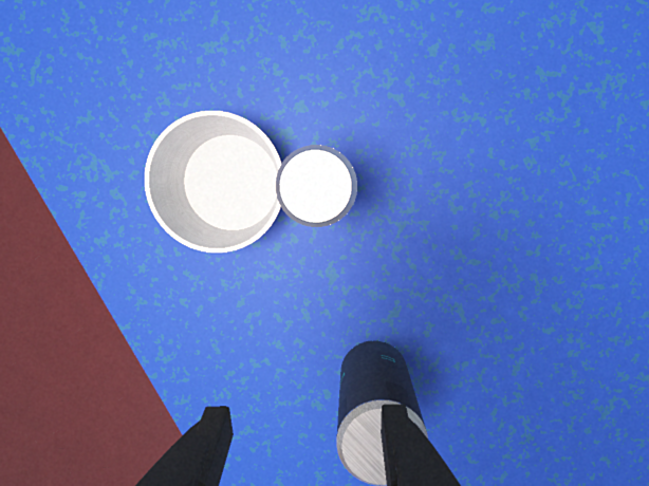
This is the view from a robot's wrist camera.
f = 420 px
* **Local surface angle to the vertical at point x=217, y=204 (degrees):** 90
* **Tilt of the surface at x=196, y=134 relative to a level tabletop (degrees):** 78
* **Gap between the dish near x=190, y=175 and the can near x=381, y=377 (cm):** 14.0
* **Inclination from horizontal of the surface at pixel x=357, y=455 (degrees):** 0
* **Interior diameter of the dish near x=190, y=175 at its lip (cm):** 11.1
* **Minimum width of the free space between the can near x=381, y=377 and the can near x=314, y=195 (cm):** 13.0
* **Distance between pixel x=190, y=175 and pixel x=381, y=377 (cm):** 25.3
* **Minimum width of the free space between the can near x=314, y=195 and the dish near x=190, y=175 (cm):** 0.7
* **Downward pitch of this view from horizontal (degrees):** 81
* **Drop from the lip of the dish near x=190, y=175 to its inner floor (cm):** 4.9
